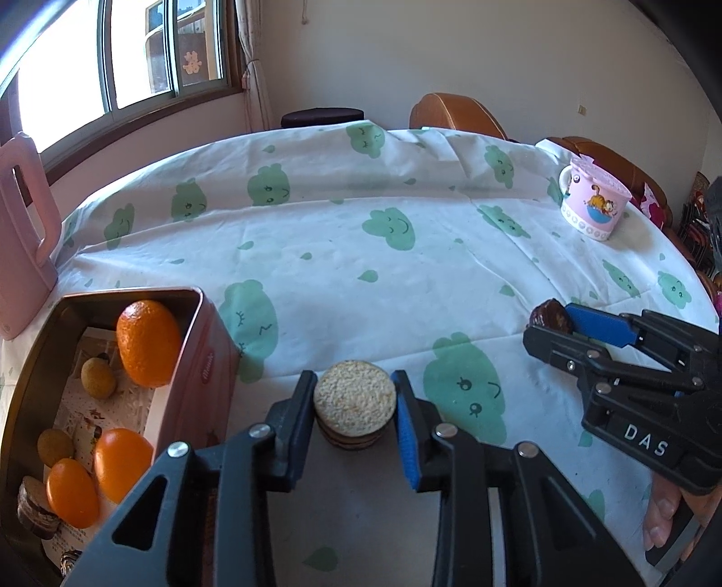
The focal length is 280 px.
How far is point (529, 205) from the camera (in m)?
0.285
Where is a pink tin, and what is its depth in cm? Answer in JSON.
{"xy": [199, 343], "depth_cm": 10.2}
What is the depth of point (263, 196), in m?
0.255
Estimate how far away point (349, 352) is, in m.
0.147
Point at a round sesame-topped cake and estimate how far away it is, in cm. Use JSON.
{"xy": [354, 396], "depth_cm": 10.1}
